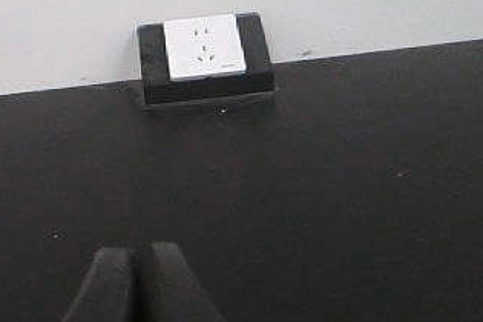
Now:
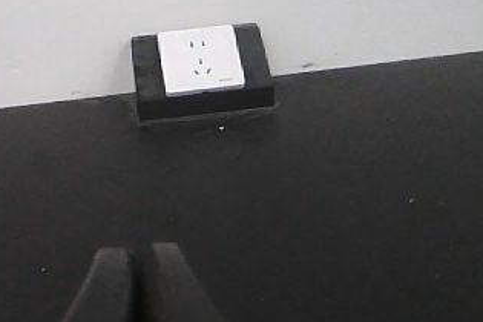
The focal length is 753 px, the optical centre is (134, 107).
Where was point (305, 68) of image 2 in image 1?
[305, 55]
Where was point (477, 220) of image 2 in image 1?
[460, 195]
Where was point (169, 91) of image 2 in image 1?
[174, 76]
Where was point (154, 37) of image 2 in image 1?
[159, 26]
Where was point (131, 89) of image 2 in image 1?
[137, 75]
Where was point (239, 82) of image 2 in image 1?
[241, 68]
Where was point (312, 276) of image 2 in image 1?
[303, 246]
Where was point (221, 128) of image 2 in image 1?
[223, 111]
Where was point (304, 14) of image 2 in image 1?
[304, 4]
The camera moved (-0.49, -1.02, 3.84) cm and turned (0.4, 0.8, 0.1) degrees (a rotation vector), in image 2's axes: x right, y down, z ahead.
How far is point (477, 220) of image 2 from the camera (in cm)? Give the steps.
Same point in image 1: (460, 195)
Lens distortion: small
With the camera's turn undone = (460, 195) rotated by (-0.4, -0.8, -0.1) degrees = (448, 199)
Shift in x = 448 - 477 = -29 px
Pixels from centre = 448 - 134 = 314 px
Depth = (focal length × move right - pixels from centre × move ahead) / shift = (753 × (-0.49) - 314 × 3.84) / (-29) = (-368.97 - 1205.76) / (-29) = -1574.73 / (-29) = 54.3 cm
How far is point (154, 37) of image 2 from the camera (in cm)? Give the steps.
Same point in image 1: (159, 26)
Lens distortion: small
With the camera's turn undone = (159, 26) rotated by (-0.4, -0.8, -0.1) degrees = (148, 31)
Shift in x = 148 - 154 = -6 px, too small to triangulate
Depth by eye ≈ 83.2 cm
